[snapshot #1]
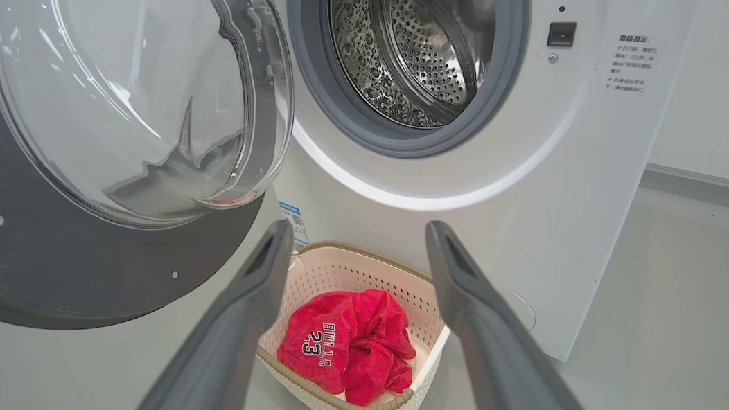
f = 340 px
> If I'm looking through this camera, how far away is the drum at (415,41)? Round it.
About 75 centimeters
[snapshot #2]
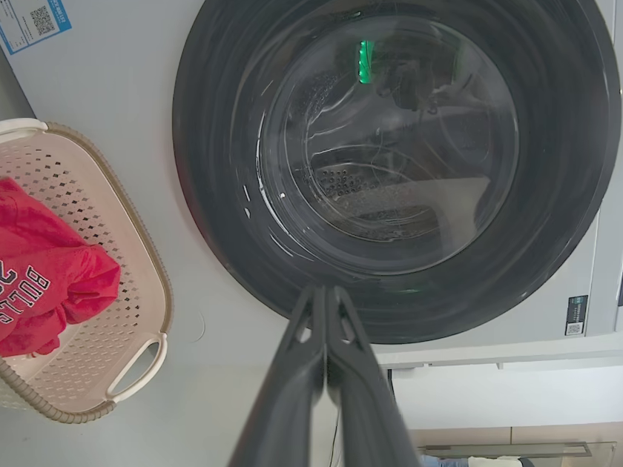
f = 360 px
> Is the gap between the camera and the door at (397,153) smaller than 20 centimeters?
No
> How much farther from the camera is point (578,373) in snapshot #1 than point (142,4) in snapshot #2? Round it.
9 centimeters
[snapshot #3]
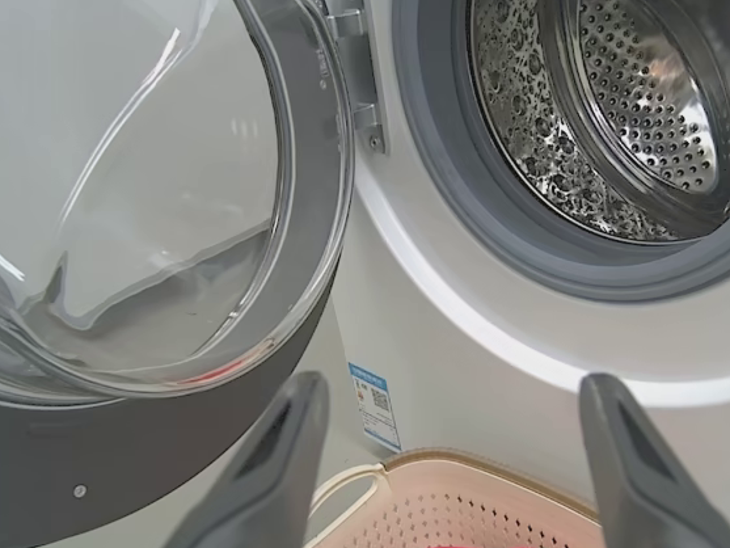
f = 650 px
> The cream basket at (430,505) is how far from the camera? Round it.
About 56 centimeters
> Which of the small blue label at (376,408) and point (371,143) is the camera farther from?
The small blue label at (376,408)
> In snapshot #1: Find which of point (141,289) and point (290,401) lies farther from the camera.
Point (290,401)
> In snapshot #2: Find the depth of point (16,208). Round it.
About 34 centimeters
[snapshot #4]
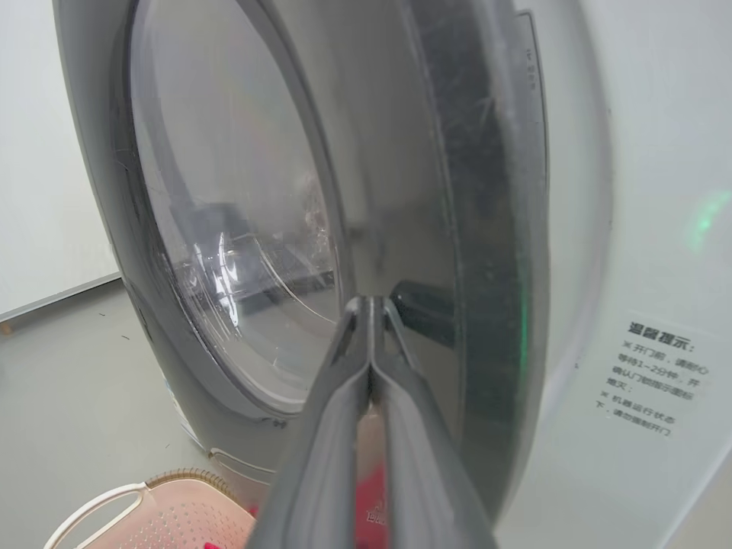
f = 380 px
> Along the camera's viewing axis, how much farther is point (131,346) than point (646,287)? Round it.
About 77 centimeters
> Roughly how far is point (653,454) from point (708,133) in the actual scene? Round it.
About 13 centimeters
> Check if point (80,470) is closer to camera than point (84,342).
Yes
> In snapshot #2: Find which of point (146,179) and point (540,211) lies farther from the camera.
Point (146,179)
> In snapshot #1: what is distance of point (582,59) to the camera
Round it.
About 32 centimeters
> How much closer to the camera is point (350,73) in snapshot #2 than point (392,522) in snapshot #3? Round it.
12 centimeters
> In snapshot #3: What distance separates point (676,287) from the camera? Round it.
About 41 centimeters
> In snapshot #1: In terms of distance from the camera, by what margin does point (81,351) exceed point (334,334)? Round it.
About 14 centimeters
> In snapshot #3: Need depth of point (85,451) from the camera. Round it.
About 37 centimeters
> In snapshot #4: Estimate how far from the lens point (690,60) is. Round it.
About 12 centimeters
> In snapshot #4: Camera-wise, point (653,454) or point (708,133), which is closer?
Point (708,133)
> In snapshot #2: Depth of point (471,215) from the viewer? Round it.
About 44 centimeters
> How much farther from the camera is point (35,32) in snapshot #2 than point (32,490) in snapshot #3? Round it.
8 centimeters
